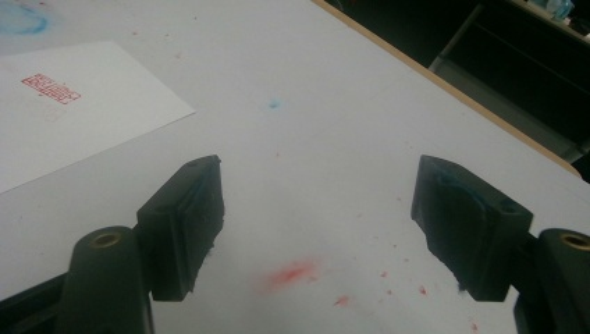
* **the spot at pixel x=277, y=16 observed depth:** 40 cm
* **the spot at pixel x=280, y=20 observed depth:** 39 cm
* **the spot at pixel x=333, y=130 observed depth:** 27 cm
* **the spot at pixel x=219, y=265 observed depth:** 16 cm
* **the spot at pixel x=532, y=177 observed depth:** 34 cm
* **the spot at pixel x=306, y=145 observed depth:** 24 cm
